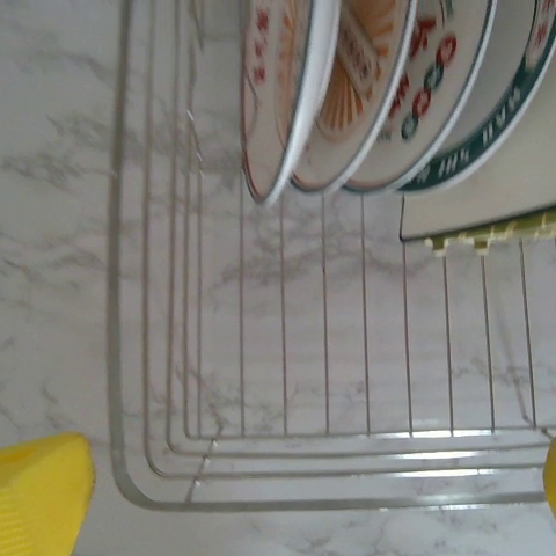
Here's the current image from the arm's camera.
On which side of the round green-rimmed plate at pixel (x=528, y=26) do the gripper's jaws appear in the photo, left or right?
Left.
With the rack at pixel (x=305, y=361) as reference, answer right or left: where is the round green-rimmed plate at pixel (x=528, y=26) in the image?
Right.
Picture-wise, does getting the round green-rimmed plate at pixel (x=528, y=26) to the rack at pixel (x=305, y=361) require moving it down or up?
Down.
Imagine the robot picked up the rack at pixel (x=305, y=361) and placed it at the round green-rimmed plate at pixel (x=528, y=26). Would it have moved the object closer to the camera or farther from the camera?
Closer.
